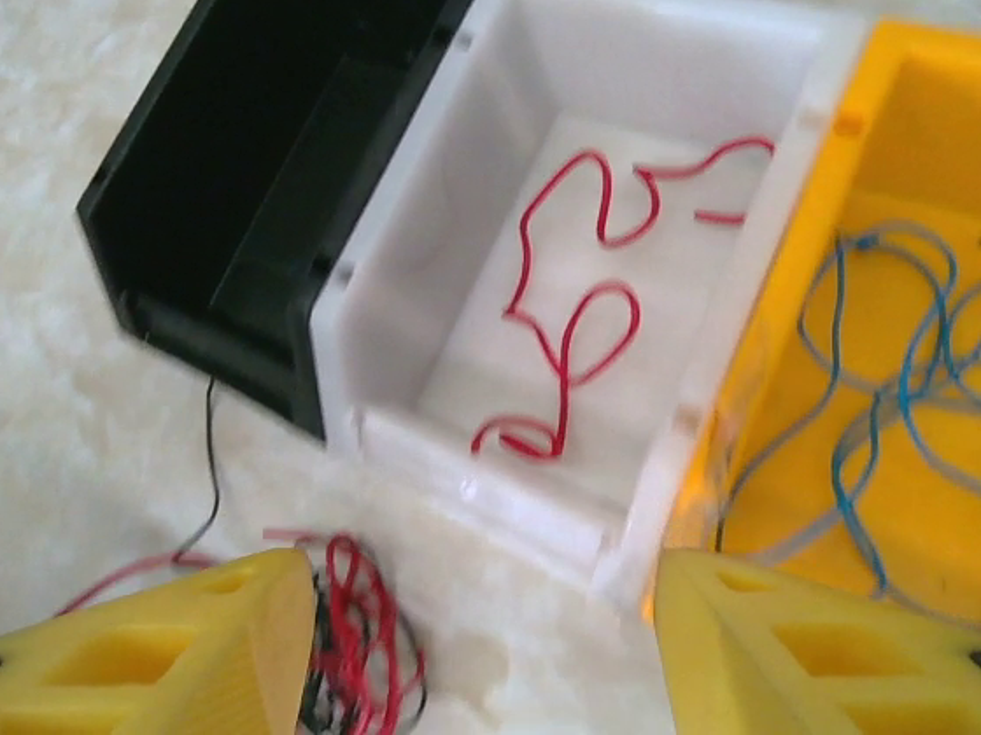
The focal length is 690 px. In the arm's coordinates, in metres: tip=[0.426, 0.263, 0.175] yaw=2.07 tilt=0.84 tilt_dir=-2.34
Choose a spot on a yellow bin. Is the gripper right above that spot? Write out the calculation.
Yellow bin: at (932, 144)
Spot straight below the gripper: (611, 571)
Offset right in the image ≈ 0.107 m
Offset up in the image ≈ 0.121 m
Image right, in the arm's axes = (cos(yaw), sin(yaw)) = (cos(2.07), sin(2.07)) = (-0.479, 0.878)
Image up, in the arm's axes = (-sin(yaw), cos(yaw)) = (-0.878, -0.479)
Move = offset right · image right + offset up · image up = 0.107 · (-0.479, 0.878) + 0.121 · (-0.878, -0.479) = (-0.157, 0.036) m
New position = tip + move = (0.426, 0.263) + (-0.157, 0.036) = (0.269, 0.299) m
Length of the move = √((-0.157)² + 0.036²) = 0.161 m
Lined up (within 0.02 m)? 0.161 ≥ 0.02, so no
